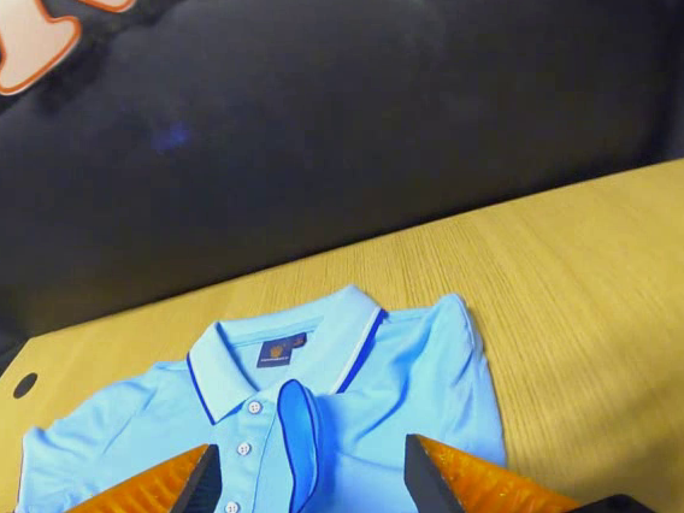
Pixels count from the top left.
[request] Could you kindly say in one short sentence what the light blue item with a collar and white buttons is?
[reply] It is a polo shirt.
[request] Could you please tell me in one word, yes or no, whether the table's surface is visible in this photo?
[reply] Yes
[request] From this vantage point, how far off is the light blue polo shirt at (366,394), in cm?
[reply] About 22.4 cm.
[request] From where the camera stands, is the wooden table at (618,347) or the black cloth wall at (281,129) closer?
[reply] The wooden table.
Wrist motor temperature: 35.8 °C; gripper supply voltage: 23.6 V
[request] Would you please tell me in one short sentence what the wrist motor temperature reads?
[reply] The wrist motor temperature reads 35.8 °C.
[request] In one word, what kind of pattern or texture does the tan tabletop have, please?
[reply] Woodgrain
